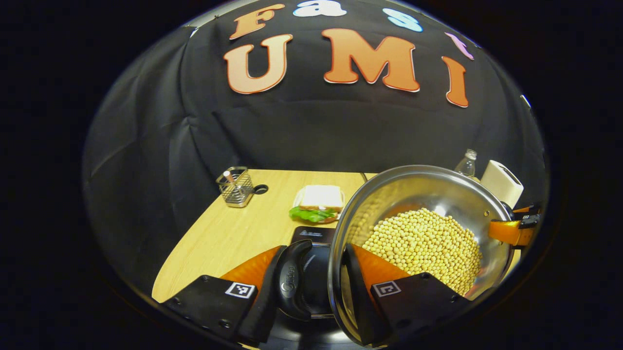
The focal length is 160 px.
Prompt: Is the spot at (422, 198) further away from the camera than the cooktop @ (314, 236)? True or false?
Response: False.

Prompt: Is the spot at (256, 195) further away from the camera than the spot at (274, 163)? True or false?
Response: False.

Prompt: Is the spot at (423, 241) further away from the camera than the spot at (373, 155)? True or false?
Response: False.

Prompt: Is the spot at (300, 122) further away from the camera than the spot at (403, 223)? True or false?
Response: True.

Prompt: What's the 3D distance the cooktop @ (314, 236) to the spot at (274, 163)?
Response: 47.9 centimeters.

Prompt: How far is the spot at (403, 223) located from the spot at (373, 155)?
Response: 43.0 centimeters.

